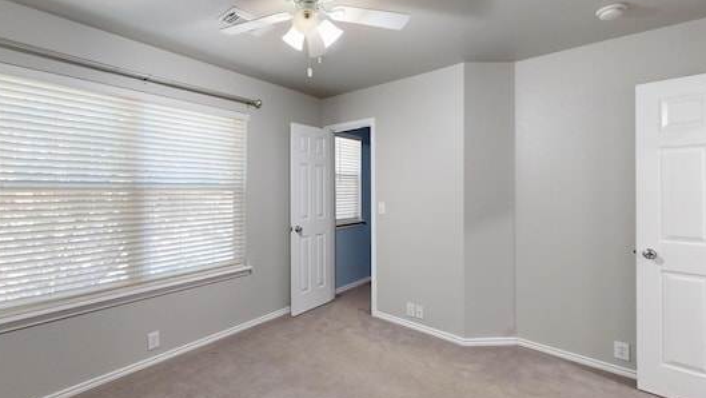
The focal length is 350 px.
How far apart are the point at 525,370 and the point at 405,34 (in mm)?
2569

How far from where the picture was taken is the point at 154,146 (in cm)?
255

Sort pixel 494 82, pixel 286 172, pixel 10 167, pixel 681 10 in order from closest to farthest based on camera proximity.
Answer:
pixel 10 167 → pixel 681 10 → pixel 494 82 → pixel 286 172

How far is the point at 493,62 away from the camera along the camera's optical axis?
303 cm

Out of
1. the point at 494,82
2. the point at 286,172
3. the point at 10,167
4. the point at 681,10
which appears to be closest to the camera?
the point at 10,167

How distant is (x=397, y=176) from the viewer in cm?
350

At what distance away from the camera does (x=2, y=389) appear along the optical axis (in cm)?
186

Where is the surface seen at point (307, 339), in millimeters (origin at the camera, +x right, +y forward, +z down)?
(-410, 3075, 1230)

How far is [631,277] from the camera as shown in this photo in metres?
2.63

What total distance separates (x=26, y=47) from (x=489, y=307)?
380 cm

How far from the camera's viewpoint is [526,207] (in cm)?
305

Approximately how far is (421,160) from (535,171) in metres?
0.94

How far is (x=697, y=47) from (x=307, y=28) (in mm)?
2540

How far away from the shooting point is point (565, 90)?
2841 mm

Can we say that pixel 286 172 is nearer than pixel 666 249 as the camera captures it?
No

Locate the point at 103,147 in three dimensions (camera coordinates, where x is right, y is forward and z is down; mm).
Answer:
(-1729, 2256, -357)

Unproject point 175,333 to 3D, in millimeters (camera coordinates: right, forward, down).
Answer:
(-1429, 2718, 1071)

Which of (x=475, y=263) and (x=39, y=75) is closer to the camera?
(x=39, y=75)

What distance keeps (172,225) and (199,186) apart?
387 mm

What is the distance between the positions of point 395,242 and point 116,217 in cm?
243

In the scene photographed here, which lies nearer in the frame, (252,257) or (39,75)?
(39,75)

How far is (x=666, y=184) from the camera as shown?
7.73ft

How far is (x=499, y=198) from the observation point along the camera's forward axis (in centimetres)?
309
